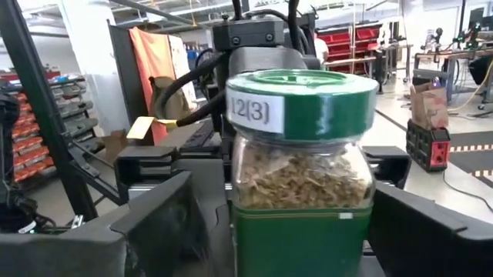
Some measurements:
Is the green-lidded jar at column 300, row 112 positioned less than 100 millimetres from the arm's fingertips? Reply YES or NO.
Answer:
YES.
